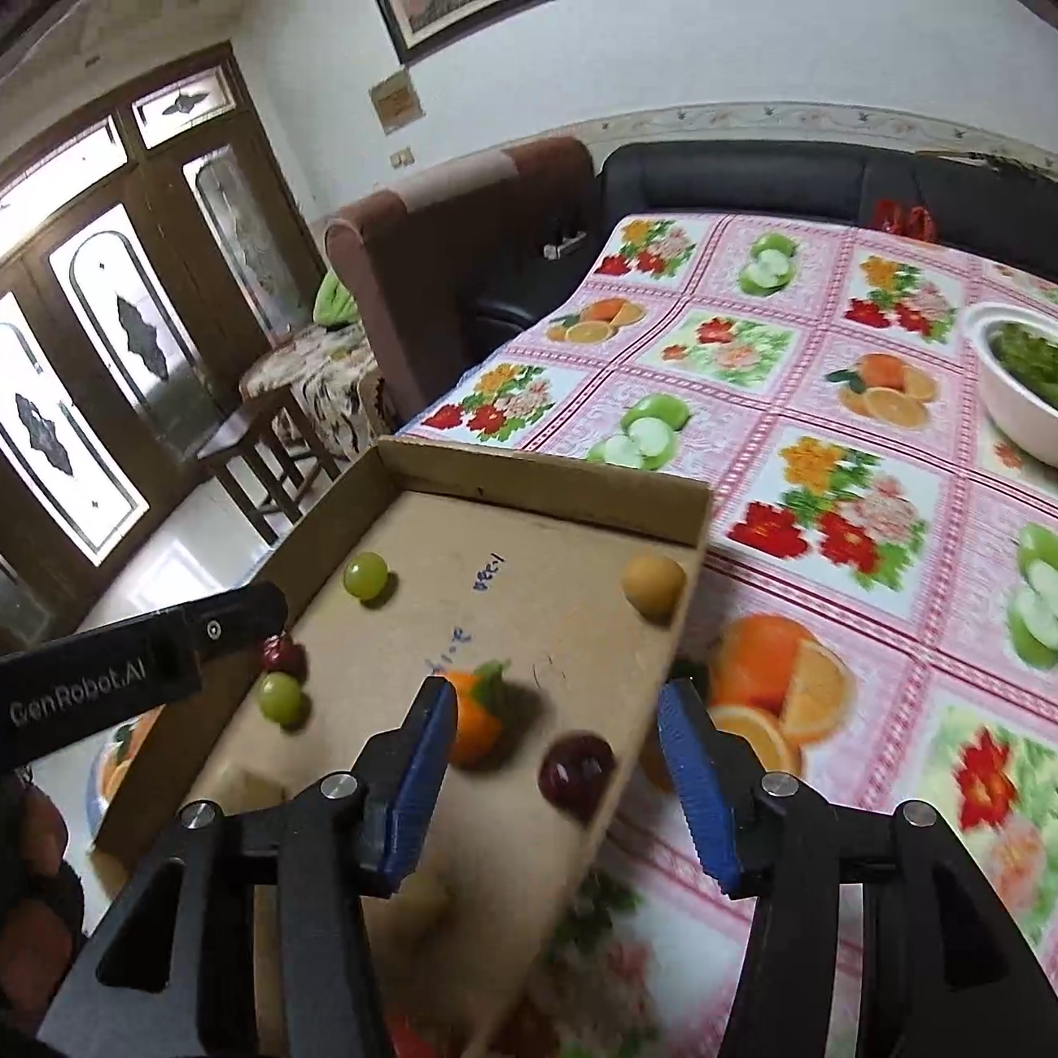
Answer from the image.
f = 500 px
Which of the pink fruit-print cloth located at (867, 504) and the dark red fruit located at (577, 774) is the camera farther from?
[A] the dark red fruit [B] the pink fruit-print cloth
B

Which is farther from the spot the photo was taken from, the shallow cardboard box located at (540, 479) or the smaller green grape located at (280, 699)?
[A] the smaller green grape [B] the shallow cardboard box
B

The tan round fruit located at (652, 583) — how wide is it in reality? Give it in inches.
1.0in

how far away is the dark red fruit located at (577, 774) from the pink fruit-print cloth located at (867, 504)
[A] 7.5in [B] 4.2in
A

